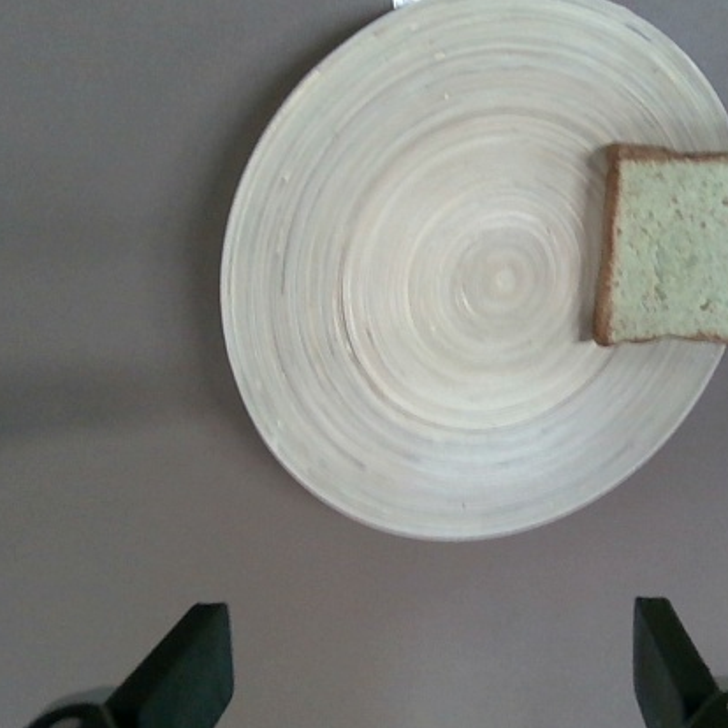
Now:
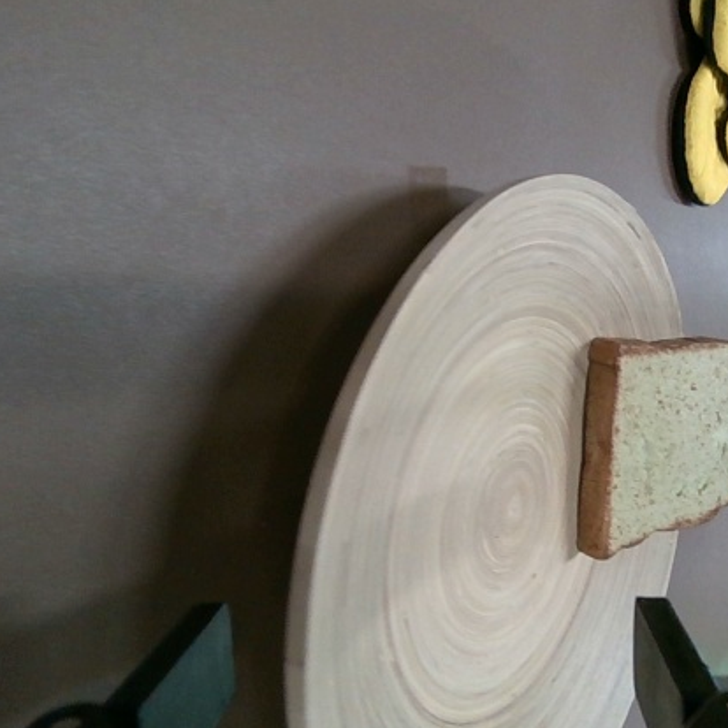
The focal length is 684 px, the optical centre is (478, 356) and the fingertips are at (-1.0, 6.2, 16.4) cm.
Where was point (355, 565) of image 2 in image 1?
[295, 271]
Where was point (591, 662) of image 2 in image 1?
[593, 430]
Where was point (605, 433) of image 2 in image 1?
[609, 232]
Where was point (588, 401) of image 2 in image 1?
[605, 203]
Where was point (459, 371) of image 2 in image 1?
[418, 154]
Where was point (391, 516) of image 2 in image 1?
[343, 250]
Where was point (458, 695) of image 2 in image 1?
[426, 401]
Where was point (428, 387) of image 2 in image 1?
[375, 162]
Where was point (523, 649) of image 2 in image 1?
[510, 395]
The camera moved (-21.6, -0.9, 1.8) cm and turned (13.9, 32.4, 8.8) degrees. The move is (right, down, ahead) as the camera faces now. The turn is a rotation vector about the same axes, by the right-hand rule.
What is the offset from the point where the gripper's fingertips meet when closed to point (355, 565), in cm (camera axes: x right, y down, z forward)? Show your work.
Same point in image 1: (295, 271)
Lens distortion: small
Without the rotation = (295, 271) rotated by (-13.9, -32.4, -8.8) degrees = (-271, 524)
Shift in x = -271 - 355 = -626 px
Pixels from centre = -271 - 478 = -749 px
Depth = (focal length * move right - pixels from centre * move ahead) / shift = (684 * (-21.6) - (-749) * 1.8) / (-626) = (-14774.4 - (-1348.2)) / (-626) = -13426.2 / (-626) = 21.4 cm
Right of the camera = (x - centre x) * depth / focal length = (355 - 478) * 21.4 / 684 = -3.8 cm
Down from the camera = (y - centre y) * depth / focal length = (565 - 356) * 21.4 / 684 = 6.5 cm
From the fingertips = (right, down, depth) - fingertips = (-3.8, 6.5, 21.4) - (-1.0, 6.2, 16.4) = (-2.8, 0.3, 5.0) cm
Would the fingertips close on that exact spot? no
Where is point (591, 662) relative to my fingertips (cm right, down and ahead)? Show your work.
Same point in image 1: (593, 430)
Lens distortion: small
Without the rotation = (593, 430) rotated by (-13.9, -32.4, -8.8) degrees = (211, 633)
Shift in x = 211 - 591 = -380 px
Pixels from centre = 211 - 478 = -267 px
Depth = (focal length * move right - pixels from centre * move ahead) / shift = (684 * (-21.6) - (-267) * 1.8) / (-380) = (-14774.4 - (-480.6)) / (-380) = -14293.8 / (-380) = 37.6 cm
Right of the camera ~ 6.3 cm
Down from the camera ~ 17.0 cm
From the fingertips = (right, down, depth) - fingertips = (6.3, 17.0, 37.6) - (-1.0, 6.2, 16.4) = (7.3, 10.8, 21.2) cm
Would the fingertips close on that exact spot? no
